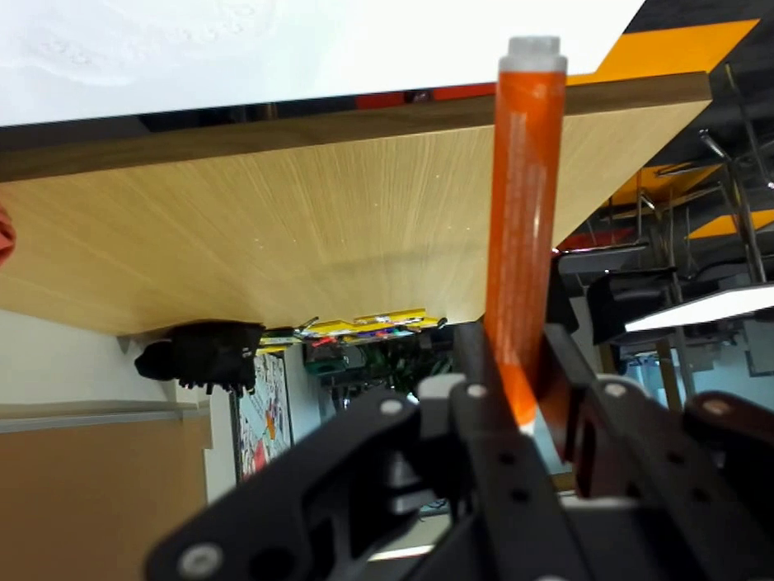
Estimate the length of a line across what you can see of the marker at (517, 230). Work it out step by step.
True size: about 1.5 cm
Endpoints: (490, 229), (552, 233)
Apparent size = sqrt((552 - 490)^2 + (233 - 229)^2) = 62 px
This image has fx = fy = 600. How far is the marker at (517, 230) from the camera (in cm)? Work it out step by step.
Depth = focal length * true size / apparent size = 600 * 1.5 / 62 = 14.5 cm
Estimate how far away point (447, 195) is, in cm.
70.8
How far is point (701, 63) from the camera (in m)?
2.114
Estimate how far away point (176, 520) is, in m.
1.529
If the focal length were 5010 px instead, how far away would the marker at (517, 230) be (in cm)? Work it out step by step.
Depth = focal length * true size / apparent size = 5010 * 1.5 / 62 = 121.2 cm
